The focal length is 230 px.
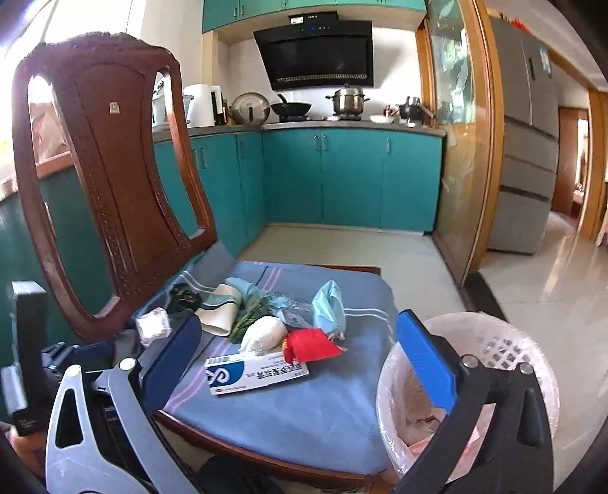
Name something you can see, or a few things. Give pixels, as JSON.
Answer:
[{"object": "white bin", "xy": [505, 342]}]

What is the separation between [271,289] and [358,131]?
132.1 cm

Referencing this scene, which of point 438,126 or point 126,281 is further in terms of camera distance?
point 438,126

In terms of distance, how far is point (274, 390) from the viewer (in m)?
0.260

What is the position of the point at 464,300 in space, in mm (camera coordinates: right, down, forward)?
(825, 276, 957)

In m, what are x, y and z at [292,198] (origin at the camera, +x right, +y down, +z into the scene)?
(-0.067, -0.355, 1.705)

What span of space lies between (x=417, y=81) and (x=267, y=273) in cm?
208.1

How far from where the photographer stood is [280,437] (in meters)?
0.197

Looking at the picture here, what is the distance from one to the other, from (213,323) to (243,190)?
1.161 m

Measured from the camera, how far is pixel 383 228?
5.428 ft

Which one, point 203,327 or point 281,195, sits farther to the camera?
point 281,195

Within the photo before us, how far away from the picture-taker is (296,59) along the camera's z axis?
57.07 inches

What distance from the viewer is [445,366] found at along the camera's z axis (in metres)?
0.063

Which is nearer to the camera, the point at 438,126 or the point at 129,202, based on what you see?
the point at 129,202

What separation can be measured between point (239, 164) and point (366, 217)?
94.9 cm

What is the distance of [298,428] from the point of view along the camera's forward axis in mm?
208

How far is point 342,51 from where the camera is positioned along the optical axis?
132.8 centimetres

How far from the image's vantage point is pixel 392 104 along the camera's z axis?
162.5 centimetres
